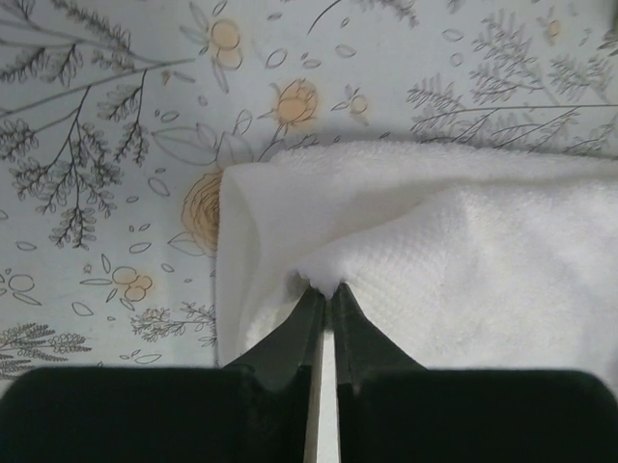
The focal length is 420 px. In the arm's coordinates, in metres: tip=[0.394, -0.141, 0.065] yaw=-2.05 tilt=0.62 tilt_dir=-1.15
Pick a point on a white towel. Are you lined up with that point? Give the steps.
White towel: pixel (519, 259)
Where the gripper would land, going straight down: (299, 255)
Error right in the picture ≈ 0.130 m
Error up in the picture ≈ -0.028 m
Picture right, in the arm's axes = (cos(yaw), sin(yaw)) = (cos(-2.05), sin(-2.05)) = (-0.461, -0.887)
Picture up, in the arm's axes = (-sin(yaw), cos(yaw)) = (0.887, -0.461)
Move = error right × picture right + error up × picture up = 0.130 × (-0.461, -0.887) + (-0.028) × (0.887, -0.461) = (-0.085, -0.102) m
Goal = tip + move = (0.394, -0.141) + (-0.085, -0.102) = (0.309, -0.243) m
Length of the move = √((-0.085)² + (-0.102)²) = 0.133 m
Lined up (within 0.02 m)? 0.133 ≥ 0.02, so no
